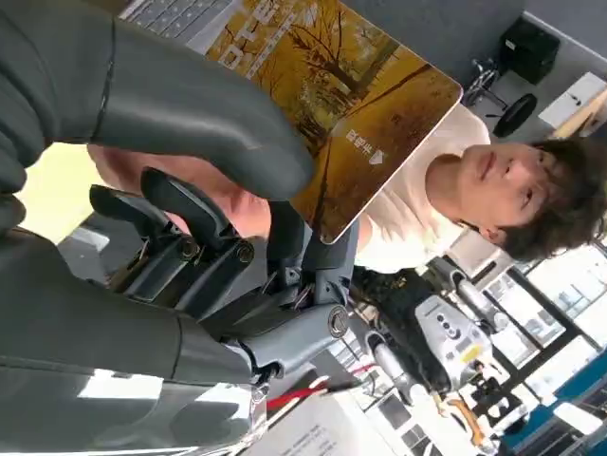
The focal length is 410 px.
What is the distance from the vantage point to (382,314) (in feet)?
6.71

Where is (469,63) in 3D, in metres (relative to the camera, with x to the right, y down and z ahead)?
(1.103, -1.097, 2.711)

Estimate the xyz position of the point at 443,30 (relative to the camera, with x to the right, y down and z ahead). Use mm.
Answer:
(789, -1110, 2295)

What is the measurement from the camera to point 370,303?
6.889 ft

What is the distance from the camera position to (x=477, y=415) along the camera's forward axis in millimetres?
1800

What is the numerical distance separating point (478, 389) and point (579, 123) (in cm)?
184.4

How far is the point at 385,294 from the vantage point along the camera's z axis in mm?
2043

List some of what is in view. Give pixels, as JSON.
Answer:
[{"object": "card", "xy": [337, 90]}]

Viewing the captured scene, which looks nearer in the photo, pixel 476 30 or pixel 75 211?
pixel 75 211

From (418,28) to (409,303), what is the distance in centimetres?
143.5

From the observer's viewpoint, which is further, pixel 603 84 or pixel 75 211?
pixel 603 84

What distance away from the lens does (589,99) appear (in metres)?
2.39

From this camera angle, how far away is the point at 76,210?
0.65 metres

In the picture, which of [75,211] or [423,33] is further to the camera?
[423,33]

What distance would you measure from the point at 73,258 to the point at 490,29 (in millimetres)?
2692

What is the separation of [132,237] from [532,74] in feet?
8.97

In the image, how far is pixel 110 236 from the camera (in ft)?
6.31

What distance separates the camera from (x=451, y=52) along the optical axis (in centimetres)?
250.6
